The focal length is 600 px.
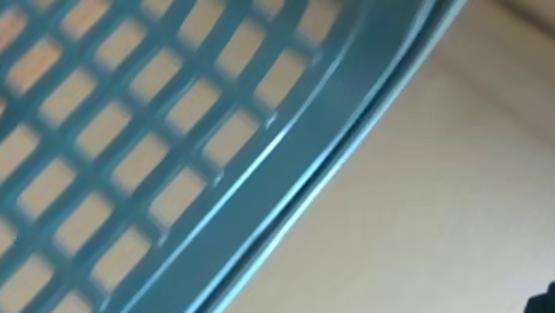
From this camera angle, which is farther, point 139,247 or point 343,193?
point 343,193

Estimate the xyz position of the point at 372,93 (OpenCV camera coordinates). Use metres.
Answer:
(0.041, -0.027, 0.260)

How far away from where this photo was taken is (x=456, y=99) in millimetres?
532

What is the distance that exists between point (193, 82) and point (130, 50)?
3.3cm

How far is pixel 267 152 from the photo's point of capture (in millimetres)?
267

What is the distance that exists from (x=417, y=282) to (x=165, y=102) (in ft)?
1.05

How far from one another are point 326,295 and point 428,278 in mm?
85

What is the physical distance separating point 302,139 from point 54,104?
112 millimetres

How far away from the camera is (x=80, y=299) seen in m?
0.25

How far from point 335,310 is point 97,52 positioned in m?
0.32

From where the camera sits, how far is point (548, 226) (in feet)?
1.69

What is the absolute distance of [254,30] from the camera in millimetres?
262

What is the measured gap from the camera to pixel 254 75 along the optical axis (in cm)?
26.7

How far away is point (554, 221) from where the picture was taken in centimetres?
51.4

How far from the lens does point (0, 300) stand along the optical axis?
250 mm

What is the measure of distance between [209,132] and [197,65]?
0.101 feet

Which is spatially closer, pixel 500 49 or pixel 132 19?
pixel 132 19

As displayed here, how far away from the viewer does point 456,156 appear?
1.725ft

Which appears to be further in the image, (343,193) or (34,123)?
(343,193)

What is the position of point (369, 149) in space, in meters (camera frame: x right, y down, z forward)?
(0.079, -0.007, 0.530)

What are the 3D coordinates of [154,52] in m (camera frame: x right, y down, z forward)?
(-0.056, -0.047, 0.269)
